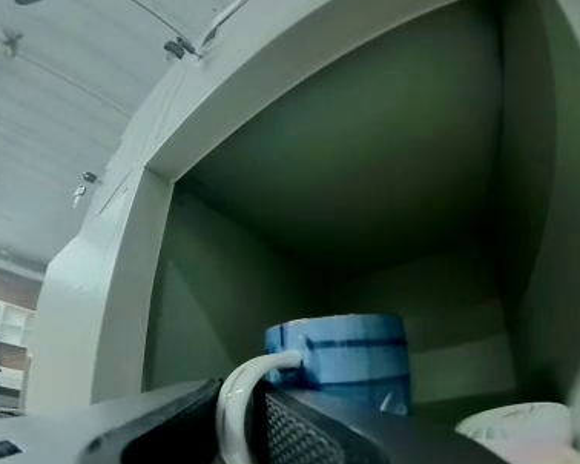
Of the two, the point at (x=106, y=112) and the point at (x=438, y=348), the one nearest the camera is the point at (x=438, y=348).
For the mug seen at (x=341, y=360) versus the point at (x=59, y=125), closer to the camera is the mug seen at (x=341, y=360).
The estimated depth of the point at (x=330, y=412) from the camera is 0.068 m.
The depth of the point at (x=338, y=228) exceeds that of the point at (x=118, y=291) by 0.196 m.
